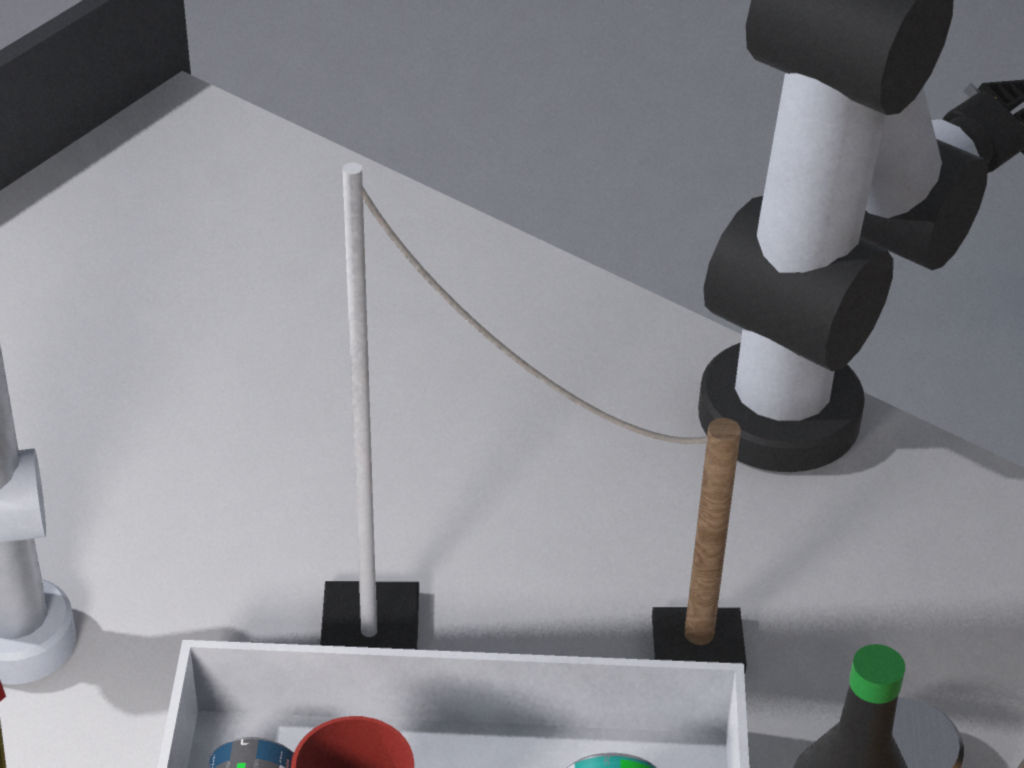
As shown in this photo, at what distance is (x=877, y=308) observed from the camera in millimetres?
1719

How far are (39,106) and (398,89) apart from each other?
1.639 metres

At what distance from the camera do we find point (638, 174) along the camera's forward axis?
3456mm

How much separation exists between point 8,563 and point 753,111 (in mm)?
2288

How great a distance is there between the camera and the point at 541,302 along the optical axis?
1.917 m

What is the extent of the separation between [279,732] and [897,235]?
68.6 centimetres

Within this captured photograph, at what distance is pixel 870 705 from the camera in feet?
4.030

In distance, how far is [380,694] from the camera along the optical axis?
154.4 centimetres

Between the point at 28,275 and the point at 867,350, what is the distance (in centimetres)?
155.7

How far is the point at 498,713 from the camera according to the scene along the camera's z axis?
1.554 meters

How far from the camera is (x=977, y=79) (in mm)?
3676

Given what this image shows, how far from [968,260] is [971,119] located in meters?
1.420

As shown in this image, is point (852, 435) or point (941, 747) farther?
point (852, 435)

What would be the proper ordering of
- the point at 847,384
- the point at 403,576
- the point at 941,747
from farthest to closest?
the point at 847,384 → the point at 403,576 → the point at 941,747

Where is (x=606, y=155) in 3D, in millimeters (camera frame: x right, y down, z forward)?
(155, -374, 3492)

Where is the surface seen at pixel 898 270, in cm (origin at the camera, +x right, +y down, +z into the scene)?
(59.6, -17.5, 329.0)

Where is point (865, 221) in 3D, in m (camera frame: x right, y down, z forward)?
(0.305, -0.140, 1.841)

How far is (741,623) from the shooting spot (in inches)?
63.95

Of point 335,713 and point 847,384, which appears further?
point 847,384

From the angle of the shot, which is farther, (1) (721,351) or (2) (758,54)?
(1) (721,351)

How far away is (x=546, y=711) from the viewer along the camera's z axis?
1550mm

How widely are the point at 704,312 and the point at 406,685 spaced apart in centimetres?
174.1

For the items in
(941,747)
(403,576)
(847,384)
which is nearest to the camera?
(941,747)
